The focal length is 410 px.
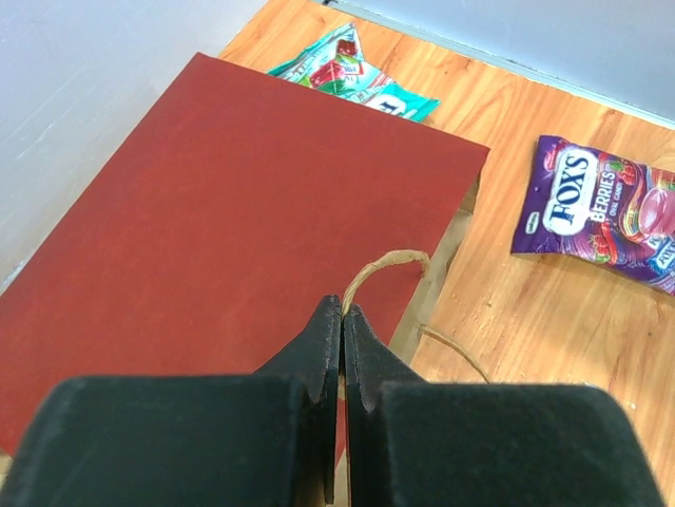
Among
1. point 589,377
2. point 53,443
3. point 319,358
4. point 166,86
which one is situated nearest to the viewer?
point 53,443

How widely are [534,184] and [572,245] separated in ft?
0.260

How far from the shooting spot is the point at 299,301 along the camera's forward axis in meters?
0.240

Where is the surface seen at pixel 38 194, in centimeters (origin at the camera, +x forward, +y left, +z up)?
(40.1, 30.2, 6.1)

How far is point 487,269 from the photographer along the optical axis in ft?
1.264

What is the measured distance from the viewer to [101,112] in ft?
1.378

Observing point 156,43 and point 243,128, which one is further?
point 156,43

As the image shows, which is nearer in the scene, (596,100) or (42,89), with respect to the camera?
(42,89)

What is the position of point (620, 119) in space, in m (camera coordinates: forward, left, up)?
(0.437, -0.297, 0.147)

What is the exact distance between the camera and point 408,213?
246 mm

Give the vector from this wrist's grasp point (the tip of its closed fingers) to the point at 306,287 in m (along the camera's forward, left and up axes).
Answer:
(0.092, 0.021, 0.001)

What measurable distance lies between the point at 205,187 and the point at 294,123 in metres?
0.079

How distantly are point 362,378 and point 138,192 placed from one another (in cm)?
28.3

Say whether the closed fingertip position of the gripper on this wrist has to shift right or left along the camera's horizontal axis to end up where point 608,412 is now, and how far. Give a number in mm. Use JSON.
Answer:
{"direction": "right", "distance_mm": 22}

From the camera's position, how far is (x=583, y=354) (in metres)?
0.350

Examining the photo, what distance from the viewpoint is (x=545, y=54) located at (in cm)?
51.0

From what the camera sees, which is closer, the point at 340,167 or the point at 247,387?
the point at 247,387

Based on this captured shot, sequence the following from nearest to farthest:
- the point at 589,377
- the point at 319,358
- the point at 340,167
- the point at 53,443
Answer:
the point at 53,443, the point at 319,358, the point at 340,167, the point at 589,377

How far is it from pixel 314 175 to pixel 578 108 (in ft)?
1.139

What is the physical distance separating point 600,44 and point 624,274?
28.7 centimetres

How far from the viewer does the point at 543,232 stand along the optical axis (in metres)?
0.373

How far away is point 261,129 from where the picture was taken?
0.301 metres

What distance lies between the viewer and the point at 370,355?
93 millimetres

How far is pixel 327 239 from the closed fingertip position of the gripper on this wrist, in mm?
104

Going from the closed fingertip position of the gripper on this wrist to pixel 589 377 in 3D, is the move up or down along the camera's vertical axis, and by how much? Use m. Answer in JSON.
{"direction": "down", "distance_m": 0.083}

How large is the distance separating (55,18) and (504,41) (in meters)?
0.493

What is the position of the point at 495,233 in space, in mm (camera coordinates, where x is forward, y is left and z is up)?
(398, -147, 22)
